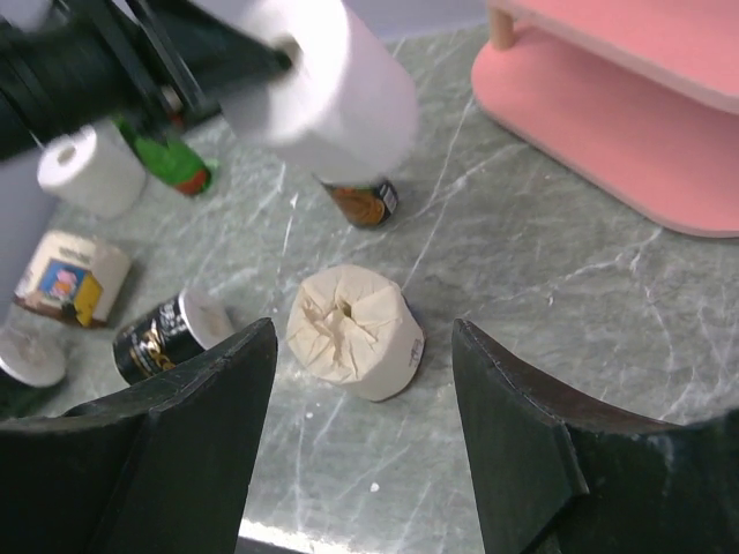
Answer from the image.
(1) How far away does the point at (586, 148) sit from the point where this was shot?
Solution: about 19.5 inches
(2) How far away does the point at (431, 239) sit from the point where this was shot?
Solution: about 21.5 inches
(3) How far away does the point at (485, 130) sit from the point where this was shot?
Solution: about 22.9 inches
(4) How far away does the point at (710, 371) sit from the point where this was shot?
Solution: about 15.9 inches
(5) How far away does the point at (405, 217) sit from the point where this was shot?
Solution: about 22.4 inches
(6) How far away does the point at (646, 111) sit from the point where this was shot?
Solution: about 19.3 inches
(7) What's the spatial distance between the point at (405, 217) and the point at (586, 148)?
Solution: about 8.6 inches
